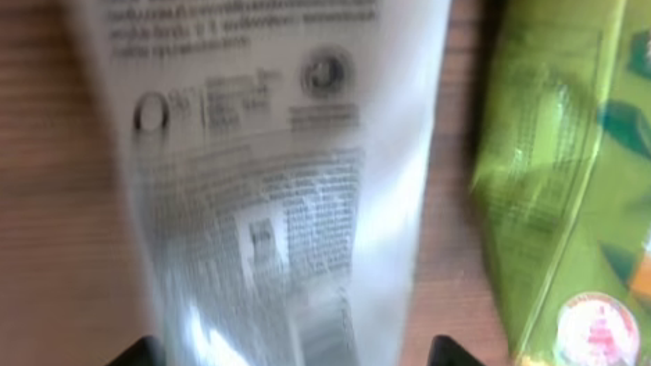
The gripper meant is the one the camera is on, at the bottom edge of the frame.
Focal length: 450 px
left or right from the fingertips to the green packet = Right
up-down alignment to the green packet, tool frame = Up by 41 mm
